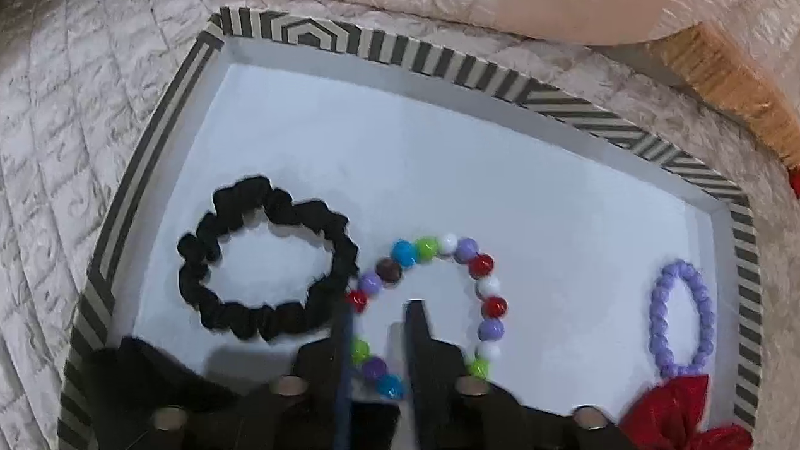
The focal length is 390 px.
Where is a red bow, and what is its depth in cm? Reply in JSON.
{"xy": [662, 421], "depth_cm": 13.3}
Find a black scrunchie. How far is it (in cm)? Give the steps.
Pixel: (199, 248)
Opposite edges: (225, 330), (300, 202)
Apparent size = sqrt((300 - 225)^2 + (330 - 202)^2) = 148 px
Real size: about 5.5 cm
Distance from the camera = focal length * real size / apparent size = 390 * 5.5 / 148 = 14.5 cm
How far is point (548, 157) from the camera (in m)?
0.185
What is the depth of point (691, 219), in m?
0.192
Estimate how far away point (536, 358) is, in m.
0.152
